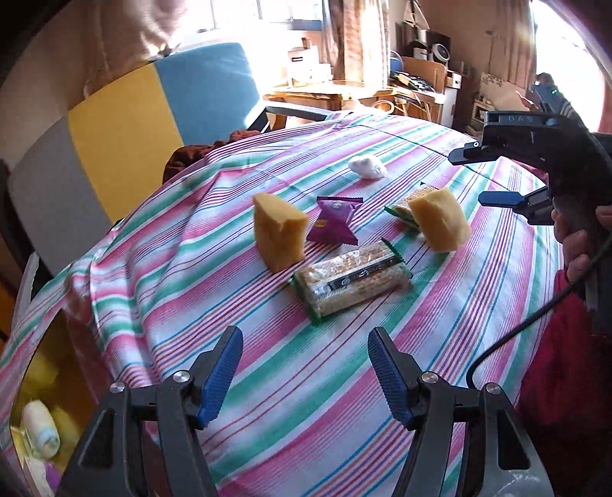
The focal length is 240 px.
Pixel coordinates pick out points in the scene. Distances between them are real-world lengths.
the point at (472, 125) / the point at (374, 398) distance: 272.3 cm
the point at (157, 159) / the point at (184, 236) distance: 63.6 cm
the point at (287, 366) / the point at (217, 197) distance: 26.5 cm
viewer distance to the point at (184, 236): 27.1 cm
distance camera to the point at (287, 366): 17.5 cm
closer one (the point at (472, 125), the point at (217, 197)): the point at (217, 197)
